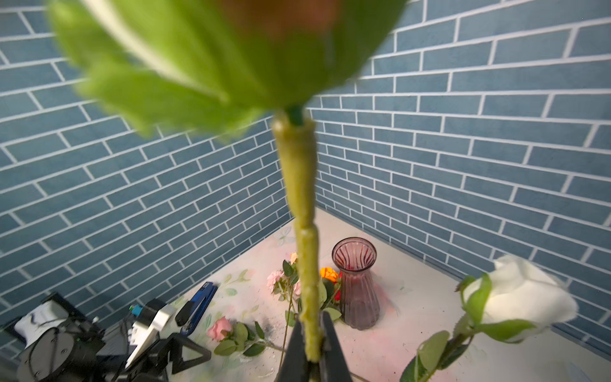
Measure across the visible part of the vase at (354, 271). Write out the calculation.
Real size ≈ 22.9 cm
Edge pixels: (353, 237), (358, 329)
Size in the image = √((358 - 353)² + (329 - 237)²) = 92 px
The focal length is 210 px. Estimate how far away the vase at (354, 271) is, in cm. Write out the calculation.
Distance = focal length · real size / size in the image = 210 · 22.9 / 92 = 52.3 cm
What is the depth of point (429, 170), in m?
0.562
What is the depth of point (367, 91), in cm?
59.8
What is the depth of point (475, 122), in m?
0.443
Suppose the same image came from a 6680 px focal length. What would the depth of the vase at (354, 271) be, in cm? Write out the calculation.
Distance = focal length · real size / size in the image = 6680 · 22.9 / 92 = 1662.7 cm
